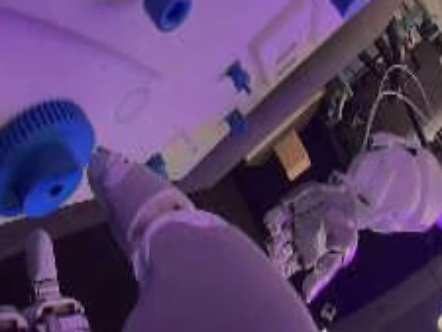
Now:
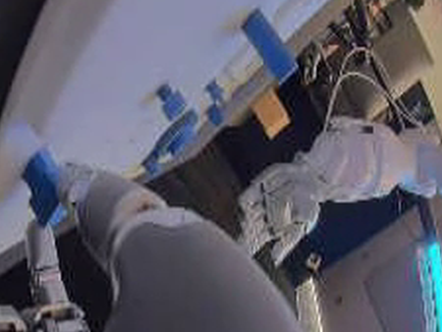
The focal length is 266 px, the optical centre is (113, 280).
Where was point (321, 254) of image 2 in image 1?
[336, 305]
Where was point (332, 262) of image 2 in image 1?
[349, 313]
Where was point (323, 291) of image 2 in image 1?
out of view
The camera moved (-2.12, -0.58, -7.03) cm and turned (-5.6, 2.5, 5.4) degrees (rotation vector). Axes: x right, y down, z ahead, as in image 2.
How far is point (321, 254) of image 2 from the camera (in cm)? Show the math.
Match in image 1: (336, 305)
Lens distortion: too large to triangulate
Depth by eye ≈ 223.7 cm
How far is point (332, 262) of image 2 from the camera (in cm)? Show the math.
Match in image 1: (349, 313)
Lens distortion: too large to triangulate
Depth by eye ≈ 219.3 cm
